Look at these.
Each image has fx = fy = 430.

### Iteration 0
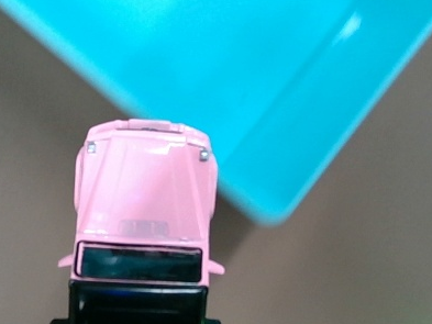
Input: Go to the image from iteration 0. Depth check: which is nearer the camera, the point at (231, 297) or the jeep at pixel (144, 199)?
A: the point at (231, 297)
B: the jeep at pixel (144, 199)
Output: B
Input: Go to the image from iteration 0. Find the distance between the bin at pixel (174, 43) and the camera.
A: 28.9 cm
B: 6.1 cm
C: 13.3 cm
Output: A

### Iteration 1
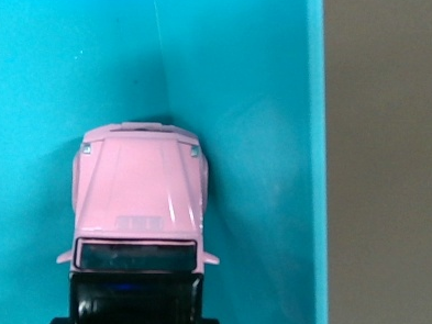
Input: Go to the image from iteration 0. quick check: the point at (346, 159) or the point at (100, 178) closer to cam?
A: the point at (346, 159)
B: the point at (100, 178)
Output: B

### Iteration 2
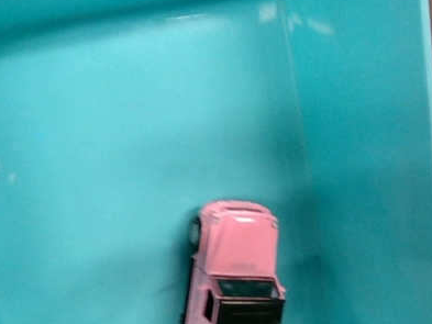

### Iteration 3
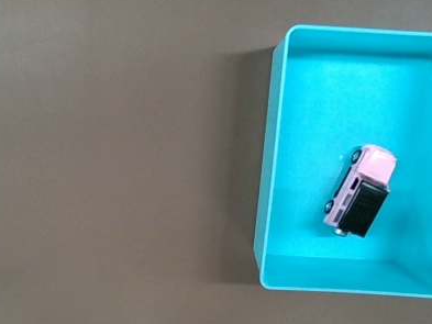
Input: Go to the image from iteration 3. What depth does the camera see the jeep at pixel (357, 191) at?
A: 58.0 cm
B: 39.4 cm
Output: A

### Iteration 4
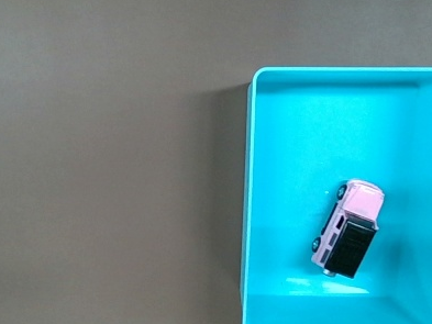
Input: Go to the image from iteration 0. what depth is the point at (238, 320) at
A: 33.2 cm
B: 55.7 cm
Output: A
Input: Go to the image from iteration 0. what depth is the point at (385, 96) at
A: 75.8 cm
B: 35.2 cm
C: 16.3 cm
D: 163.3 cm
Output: B

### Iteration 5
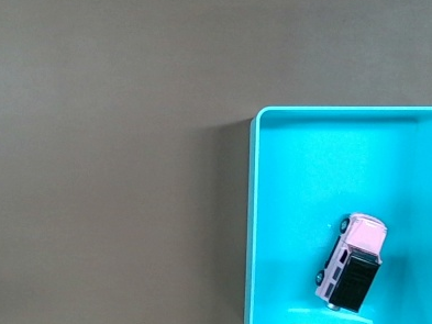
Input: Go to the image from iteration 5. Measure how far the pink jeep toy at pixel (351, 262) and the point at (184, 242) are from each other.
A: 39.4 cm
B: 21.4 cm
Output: B
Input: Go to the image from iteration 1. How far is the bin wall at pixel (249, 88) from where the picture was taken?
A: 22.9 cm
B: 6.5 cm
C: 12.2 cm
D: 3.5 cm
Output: C
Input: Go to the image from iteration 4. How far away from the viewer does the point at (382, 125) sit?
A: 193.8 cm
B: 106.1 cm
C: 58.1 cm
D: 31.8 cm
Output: C
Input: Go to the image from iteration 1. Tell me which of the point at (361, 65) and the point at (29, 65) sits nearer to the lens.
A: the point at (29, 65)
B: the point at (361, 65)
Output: A
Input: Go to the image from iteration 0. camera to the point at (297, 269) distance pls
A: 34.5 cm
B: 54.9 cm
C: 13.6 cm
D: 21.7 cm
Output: A
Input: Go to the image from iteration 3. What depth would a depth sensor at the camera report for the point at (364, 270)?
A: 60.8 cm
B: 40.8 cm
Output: A
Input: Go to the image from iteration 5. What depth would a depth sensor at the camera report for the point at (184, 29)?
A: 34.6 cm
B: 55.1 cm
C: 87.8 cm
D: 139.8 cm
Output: B
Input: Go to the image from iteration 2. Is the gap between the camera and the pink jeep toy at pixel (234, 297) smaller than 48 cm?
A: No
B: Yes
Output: B
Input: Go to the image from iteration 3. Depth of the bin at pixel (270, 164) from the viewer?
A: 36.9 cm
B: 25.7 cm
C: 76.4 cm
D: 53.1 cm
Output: D
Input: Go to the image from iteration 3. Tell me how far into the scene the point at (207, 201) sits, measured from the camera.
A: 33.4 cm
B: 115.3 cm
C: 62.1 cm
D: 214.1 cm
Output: C
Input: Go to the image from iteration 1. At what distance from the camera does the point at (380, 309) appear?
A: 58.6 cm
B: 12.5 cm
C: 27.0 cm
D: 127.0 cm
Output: C
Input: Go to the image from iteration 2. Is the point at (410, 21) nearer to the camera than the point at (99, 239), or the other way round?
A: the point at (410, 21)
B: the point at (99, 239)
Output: A
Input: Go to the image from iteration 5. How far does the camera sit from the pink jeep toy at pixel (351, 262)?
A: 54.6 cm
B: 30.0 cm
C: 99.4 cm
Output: A
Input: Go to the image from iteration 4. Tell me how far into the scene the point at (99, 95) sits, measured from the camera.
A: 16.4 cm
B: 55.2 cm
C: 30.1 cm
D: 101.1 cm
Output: B
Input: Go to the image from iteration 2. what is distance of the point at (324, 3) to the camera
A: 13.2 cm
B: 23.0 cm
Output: B
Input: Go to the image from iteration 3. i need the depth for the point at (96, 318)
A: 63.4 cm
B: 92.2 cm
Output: A
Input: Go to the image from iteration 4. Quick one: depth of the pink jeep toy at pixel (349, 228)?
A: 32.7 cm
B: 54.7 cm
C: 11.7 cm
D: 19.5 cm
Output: B
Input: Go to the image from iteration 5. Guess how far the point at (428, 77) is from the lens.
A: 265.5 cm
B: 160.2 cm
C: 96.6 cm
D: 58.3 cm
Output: D
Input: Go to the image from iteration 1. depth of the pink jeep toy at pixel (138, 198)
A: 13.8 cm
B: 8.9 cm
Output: A
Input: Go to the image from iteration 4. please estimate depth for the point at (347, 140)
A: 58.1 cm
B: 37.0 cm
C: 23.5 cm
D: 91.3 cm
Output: A
